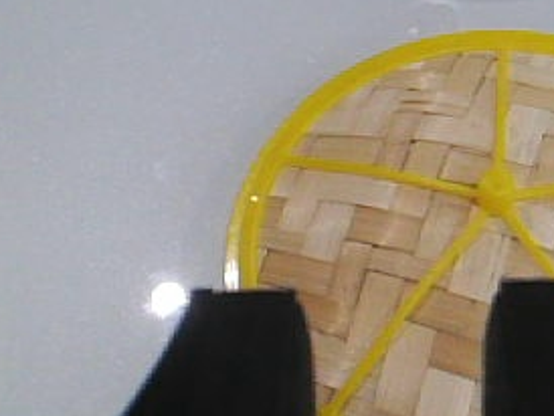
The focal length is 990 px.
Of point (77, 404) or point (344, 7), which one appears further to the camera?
point (344, 7)

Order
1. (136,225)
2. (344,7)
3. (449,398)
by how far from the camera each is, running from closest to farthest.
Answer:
(449,398) < (136,225) < (344,7)

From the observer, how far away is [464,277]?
37.1cm

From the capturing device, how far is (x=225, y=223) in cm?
44.4

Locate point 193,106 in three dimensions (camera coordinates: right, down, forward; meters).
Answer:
(-0.040, -0.049, 0.483)

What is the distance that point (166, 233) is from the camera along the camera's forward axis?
17.56 inches

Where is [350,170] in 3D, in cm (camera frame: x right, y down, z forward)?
(3.0, -1.5, 41.2)

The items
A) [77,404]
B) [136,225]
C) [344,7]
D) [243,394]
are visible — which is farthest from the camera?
[344,7]

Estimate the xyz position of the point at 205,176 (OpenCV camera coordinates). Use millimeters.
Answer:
(-32, -14, 459)

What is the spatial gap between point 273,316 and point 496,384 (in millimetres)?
23

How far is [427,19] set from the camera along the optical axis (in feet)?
1.602

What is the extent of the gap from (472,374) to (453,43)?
16.4 cm

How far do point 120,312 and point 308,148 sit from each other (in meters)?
0.102

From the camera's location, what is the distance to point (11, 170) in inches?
18.84

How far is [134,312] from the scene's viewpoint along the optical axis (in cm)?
42.7

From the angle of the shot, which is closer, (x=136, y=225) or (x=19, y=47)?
(x=136, y=225)

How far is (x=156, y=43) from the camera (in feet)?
1.671

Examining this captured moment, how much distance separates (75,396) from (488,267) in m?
0.167

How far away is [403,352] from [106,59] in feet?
0.761

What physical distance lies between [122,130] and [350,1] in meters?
0.132

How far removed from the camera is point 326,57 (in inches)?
19.14

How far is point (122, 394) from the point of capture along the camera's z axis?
40.9cm

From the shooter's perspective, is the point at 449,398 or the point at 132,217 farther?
the point at 132,217
